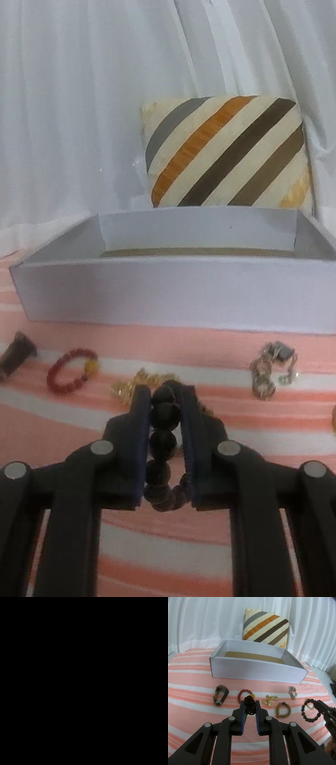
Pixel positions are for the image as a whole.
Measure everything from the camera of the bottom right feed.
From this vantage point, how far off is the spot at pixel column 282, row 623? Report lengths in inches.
19.8in

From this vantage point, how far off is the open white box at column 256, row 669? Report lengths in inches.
12.8in

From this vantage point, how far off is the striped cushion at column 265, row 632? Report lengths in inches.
19.9in

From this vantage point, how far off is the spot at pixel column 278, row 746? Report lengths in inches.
1.6in

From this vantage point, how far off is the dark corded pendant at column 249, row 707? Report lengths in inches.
4.3in

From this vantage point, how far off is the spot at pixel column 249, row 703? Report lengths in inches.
4.4in

